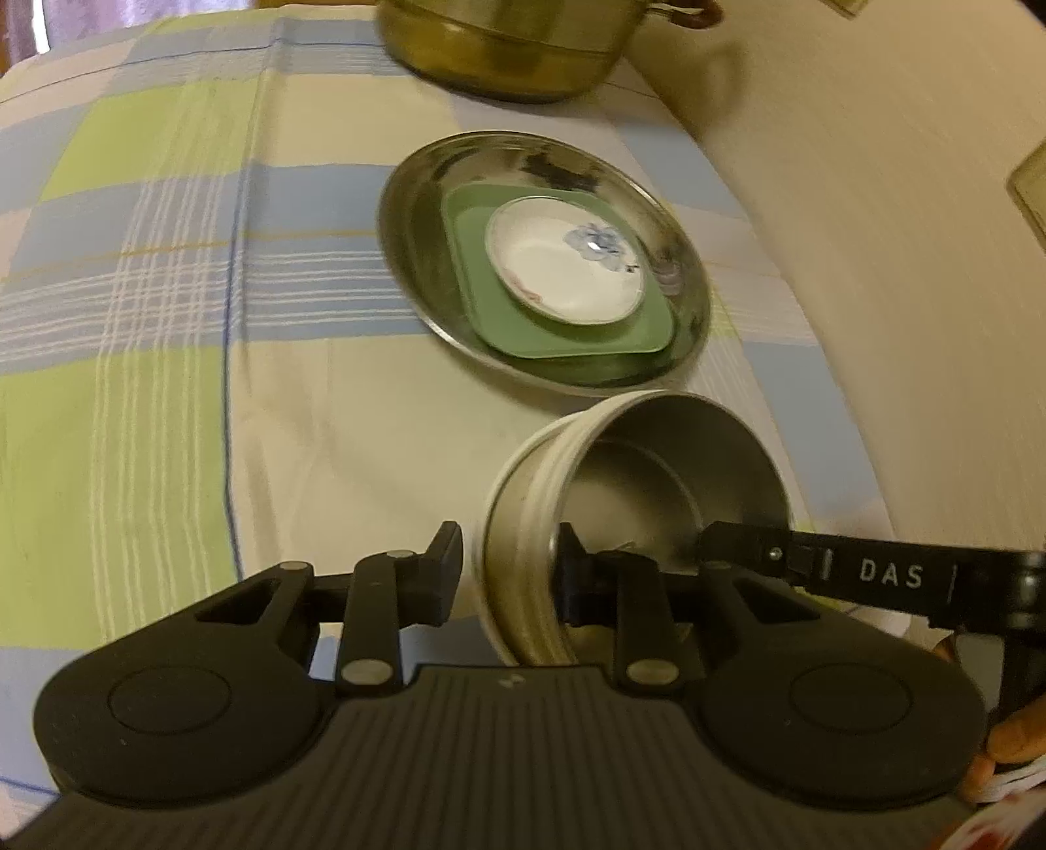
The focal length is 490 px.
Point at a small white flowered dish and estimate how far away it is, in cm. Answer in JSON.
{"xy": [561, 268], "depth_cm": 30.2}
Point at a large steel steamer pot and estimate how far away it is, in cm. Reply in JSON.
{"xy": [503, 51], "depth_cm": 32.4}
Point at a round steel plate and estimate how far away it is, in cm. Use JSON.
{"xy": [418, 195], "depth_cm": 26.5}
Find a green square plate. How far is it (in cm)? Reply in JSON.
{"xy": [476, 294], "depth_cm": 27.4}
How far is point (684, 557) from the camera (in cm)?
18.2
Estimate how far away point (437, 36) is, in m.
0.315
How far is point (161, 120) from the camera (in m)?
0.261
